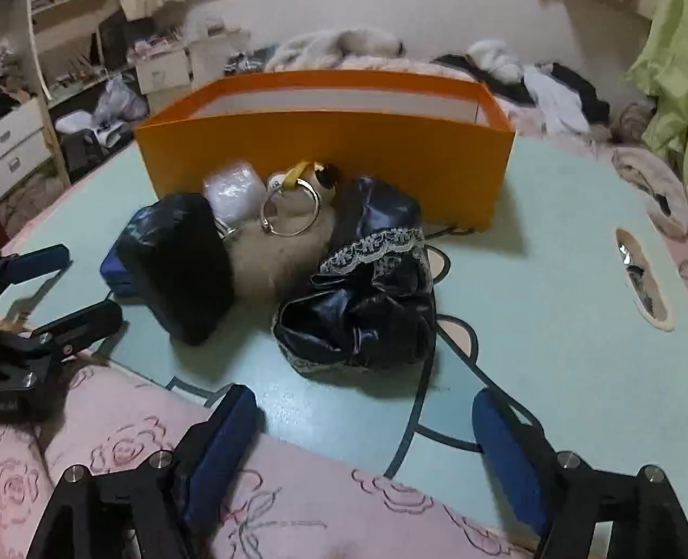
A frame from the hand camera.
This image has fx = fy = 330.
> Which is closer to the camera if you compare the pale green lap table at (x=554, y=291) and the pink rose-print quilt at (x=310, y=537)?
the pink rose-print quilt
> For this photo, is the spot at pixel (x=82, y=317) or the open orange box at (x=320, y=142) closer to the camera?
the spot at pixel (x=82, y=317)
> Estimate the camera's range to the spot at pixel (x=128, y=140). Report lengths in centimetres. Roughly is fine.
approx. 124 cm
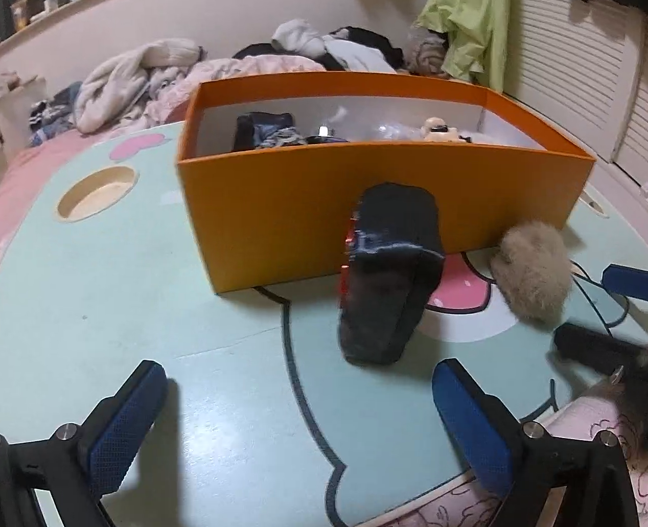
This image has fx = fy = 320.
> Which is closer to the camera if you compare the pale green tabletop at (x=96, y=308) and the black pouch-like case at (x=390, y=278)?
the black pouch-like case
> For this photo, is the spot at pixel (x=454, y=488) or the spot at pixel (x=526, y=112) closer to the camera?
the spot at pixel (x=454, y=488)
> Estimate the camera's range to the spot at pixel (x=169, y=460). Report lengths in centimetres. Roughly is fine.
approx. 8 cm
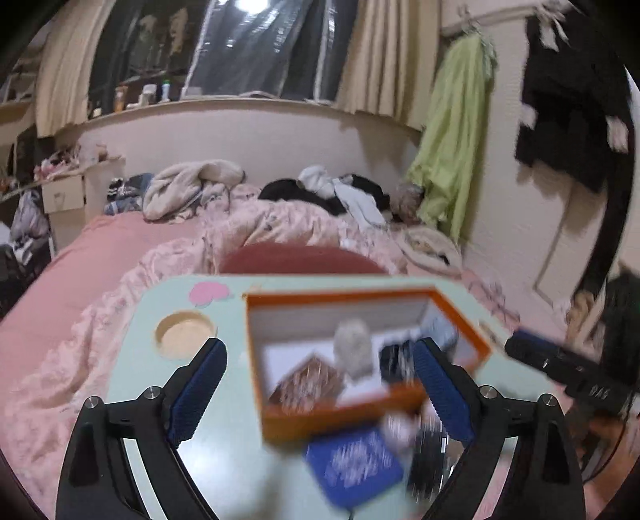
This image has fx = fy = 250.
> Which is closer to the camera if you compare the orange box at (x=340, y=416) and the spot at pixel (x=154, y=193)?
the orange box at (x=340, y=416)
> For this photo, is the blue patterned pouch at (x=354, y=466) or the spot at pixel (x=139, y=105) closer to the camera?
the blue patterned pouch at (x=354, y=466)
> Estimate the camera's range to the pale green lap table at (x=217, y=413). Report lengths in centimetres. Roughly is fine.
approx. 18 cm
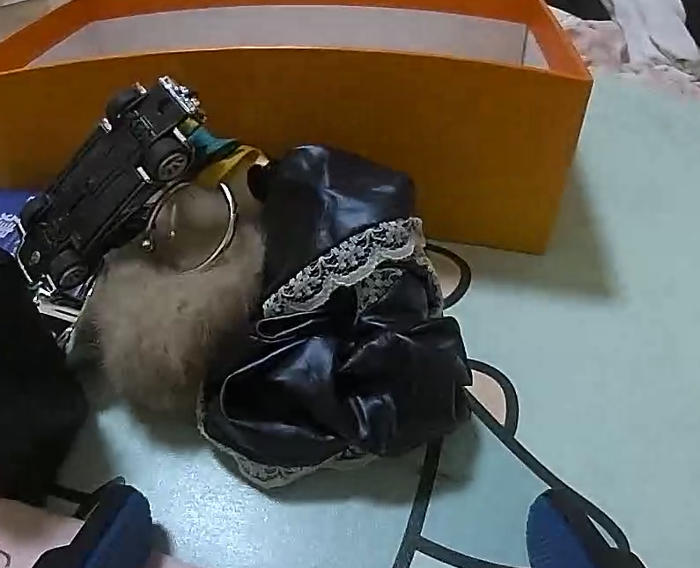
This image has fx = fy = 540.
> Which is closer to the camera if you compare the table at (x=691, y=309) and the black toy car at (x=119, y=168)?
the black toy car
> For this photo, is the spot at pixel (x=216, y=304) or the spot at pixel (x=490, y=375) closer to the camera?
the spot at pixel (x=216, y=304)
> Estimate the camera's range to the furry pompom at (x=162, y=325). Report lengths in centimetres. Roughly is fine.
approx. 12 cm
